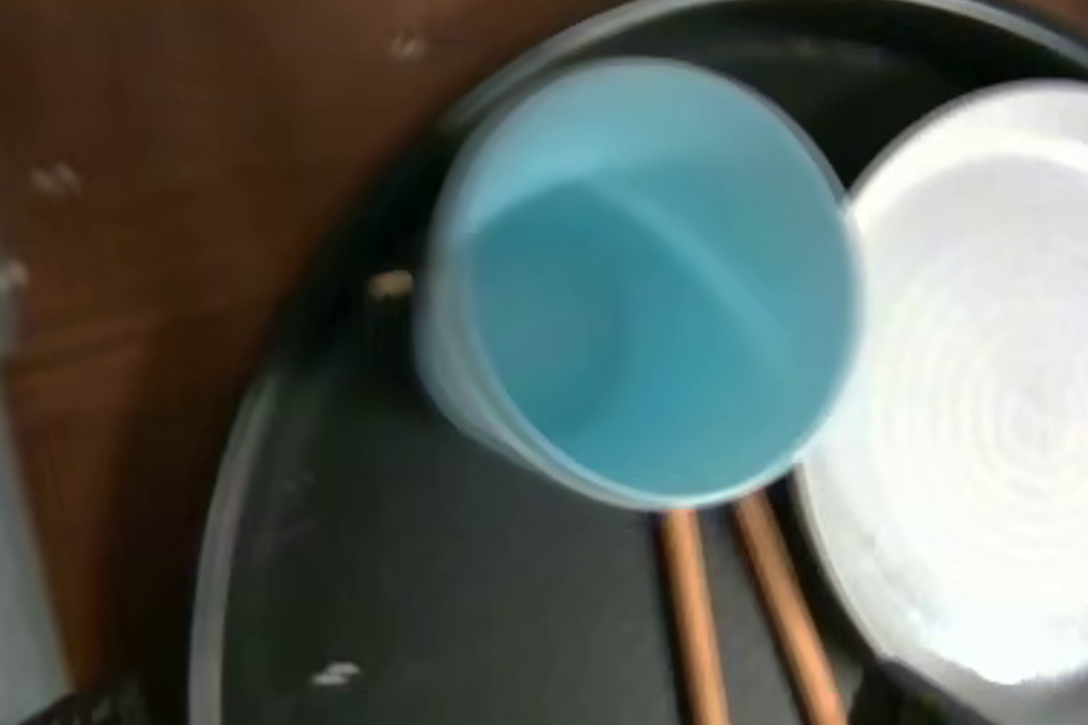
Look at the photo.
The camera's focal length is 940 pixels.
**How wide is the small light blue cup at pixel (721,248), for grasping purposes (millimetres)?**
78 mm

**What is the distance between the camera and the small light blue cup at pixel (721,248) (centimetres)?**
18.3 cm

